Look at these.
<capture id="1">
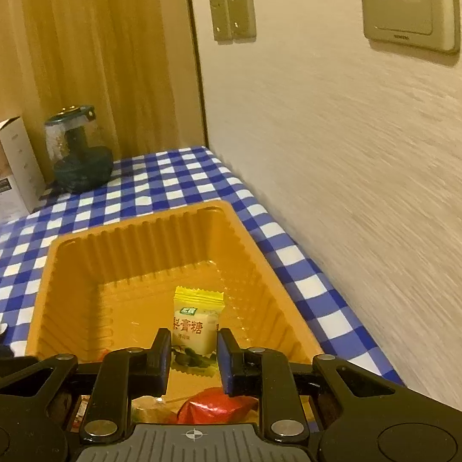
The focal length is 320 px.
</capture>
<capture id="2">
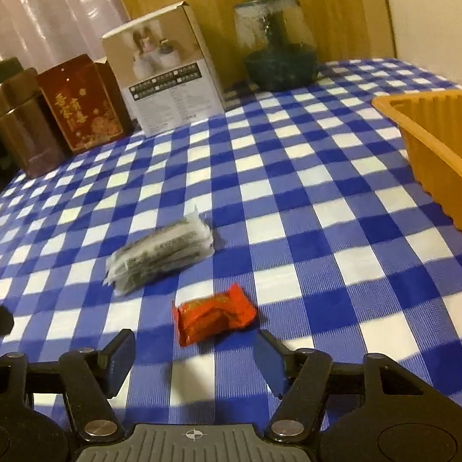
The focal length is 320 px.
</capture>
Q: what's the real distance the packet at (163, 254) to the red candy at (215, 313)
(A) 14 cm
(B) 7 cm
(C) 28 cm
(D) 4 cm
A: (B) 7 cm
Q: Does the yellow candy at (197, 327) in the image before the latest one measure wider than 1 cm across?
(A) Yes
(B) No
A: (A) Yes
